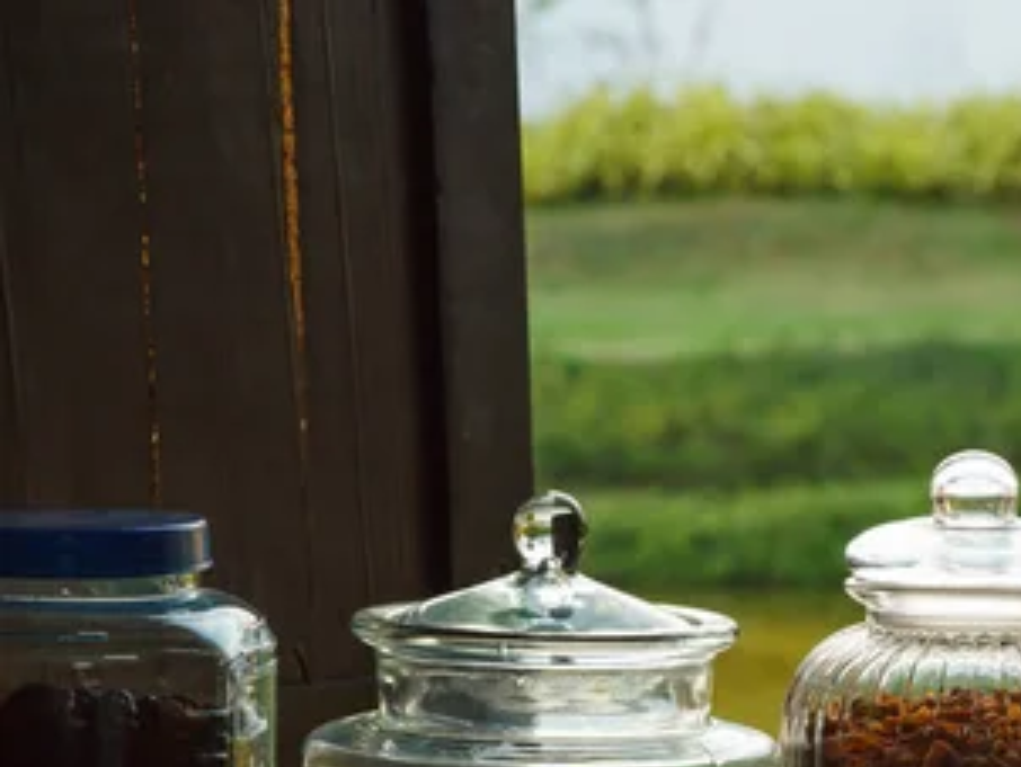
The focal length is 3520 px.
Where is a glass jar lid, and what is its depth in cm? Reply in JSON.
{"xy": [545, 609], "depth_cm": 148.3}
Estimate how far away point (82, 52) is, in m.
1.531
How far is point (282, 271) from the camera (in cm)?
156.8
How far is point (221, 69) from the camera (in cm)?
155.1
